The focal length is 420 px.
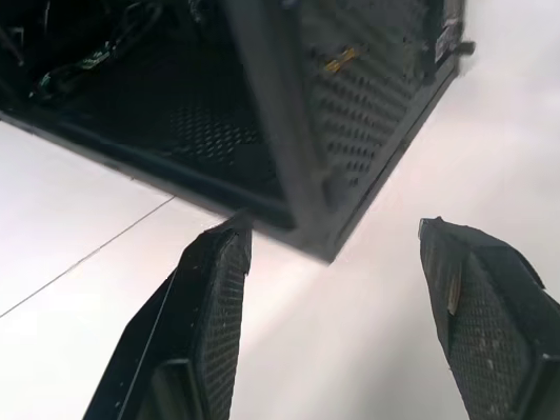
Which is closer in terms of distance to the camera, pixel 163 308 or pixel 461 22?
pixel 163 308

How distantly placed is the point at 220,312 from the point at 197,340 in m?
0.01

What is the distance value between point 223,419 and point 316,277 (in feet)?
0.46

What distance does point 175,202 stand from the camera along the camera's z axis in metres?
0.28

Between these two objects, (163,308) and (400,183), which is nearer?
(163,308)

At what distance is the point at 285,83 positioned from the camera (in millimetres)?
140

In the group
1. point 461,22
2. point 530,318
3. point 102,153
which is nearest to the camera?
point 530,318

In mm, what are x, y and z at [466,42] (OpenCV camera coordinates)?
(130, -116, 275)

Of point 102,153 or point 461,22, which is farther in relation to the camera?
point 102,153

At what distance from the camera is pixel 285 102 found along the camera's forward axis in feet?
0.47

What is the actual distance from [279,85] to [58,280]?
0.20 meters

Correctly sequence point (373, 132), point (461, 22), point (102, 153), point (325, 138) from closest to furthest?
point (325, 138)
point (373, 132)
point (461, 22)
point (102, 153)

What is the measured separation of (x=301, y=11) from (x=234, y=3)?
0.98 inches

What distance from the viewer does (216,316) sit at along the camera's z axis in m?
0.07

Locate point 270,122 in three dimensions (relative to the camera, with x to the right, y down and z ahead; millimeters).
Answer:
(-4, -32, 152)

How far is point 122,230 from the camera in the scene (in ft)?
0.90

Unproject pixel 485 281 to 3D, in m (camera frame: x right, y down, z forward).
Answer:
(0.035, 0.012, 0.068)

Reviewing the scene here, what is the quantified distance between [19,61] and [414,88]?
14.12 inches

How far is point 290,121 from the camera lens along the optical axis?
0.15m

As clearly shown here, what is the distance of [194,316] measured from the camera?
67 mm

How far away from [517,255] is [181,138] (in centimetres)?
26.6

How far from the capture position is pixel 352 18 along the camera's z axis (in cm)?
16.2

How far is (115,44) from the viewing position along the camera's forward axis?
424 millimetres
